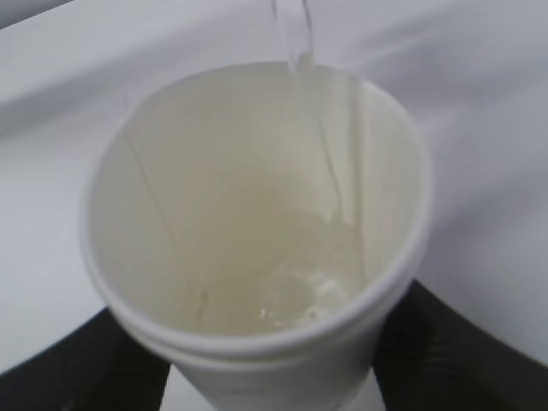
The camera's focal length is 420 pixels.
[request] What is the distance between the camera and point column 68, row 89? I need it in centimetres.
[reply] About 41 cm.
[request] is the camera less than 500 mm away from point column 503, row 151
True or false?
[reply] True.
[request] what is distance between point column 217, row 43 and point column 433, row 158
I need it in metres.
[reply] About 0.25 m.
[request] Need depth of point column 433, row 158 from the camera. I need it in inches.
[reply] About 9 in.
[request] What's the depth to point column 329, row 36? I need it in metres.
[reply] About 0.36 m.
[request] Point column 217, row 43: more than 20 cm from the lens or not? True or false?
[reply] True.
